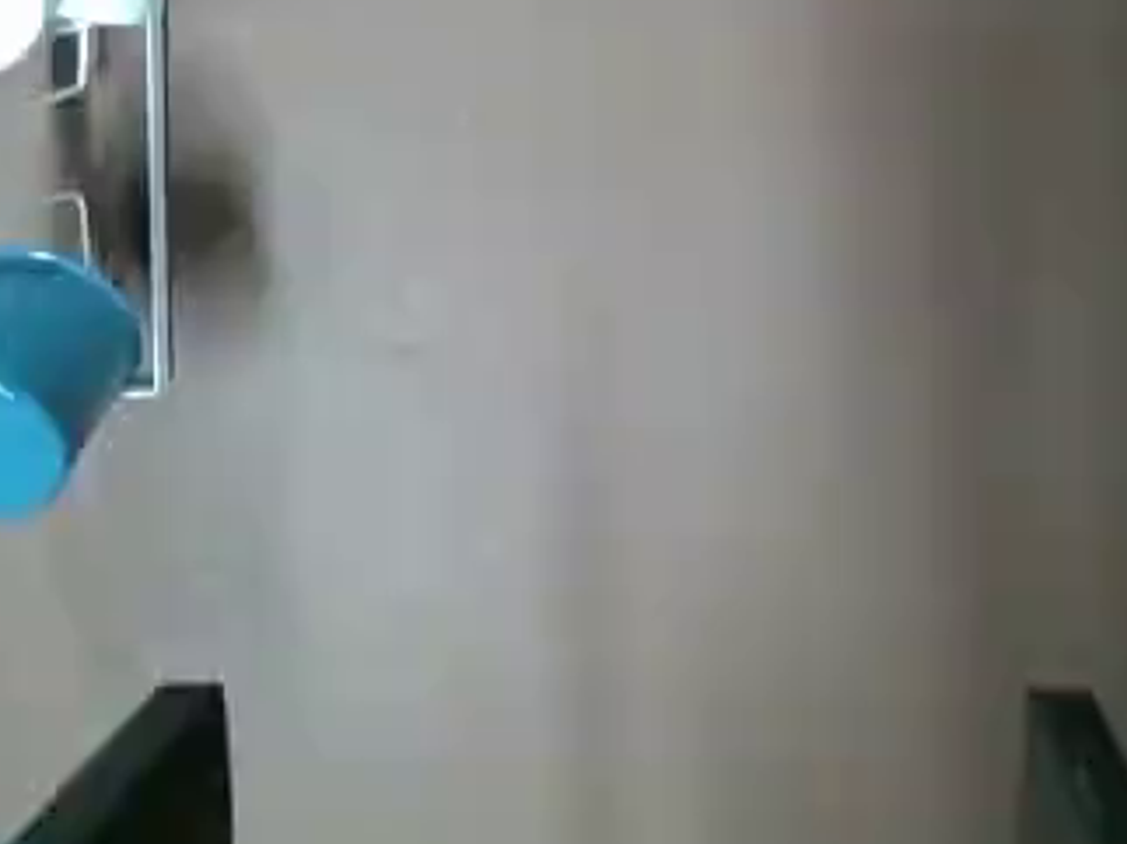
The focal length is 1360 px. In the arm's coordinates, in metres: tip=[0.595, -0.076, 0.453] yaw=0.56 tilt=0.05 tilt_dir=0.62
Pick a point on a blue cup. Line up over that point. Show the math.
Blue cup: pixel (1, 386)
Spot straight below the gripper: (657, 260)
Error right in the image ≈ -0.214 m
Error up in the image ≈ -0.021 m
Image right, in the arm's axes = (cos(yaw), sin(yaw)) = (cos(0.56), sin(0.56)) = (0.847, 0.531)
Image up, in the arm's axes = (-sin(yaw), cos(yaw)) = (-0.531, 0.847)
Move = error right * image right + error up * image up = -0.214 * (0.847, 0.531) + (-0.021) * (-0.531, 0.847) = (-0.170, -0.131) m
Target = tip + move = (0.595, -0.076) + (-0.170, -0.131) = (0.425, -0.207) m
Distance to move = sqrt((-0.170)^2 + (-0.131)^2) = 0.215 m
Lined up already (within 0.02 m)? 0.215 >= 0.02, so no
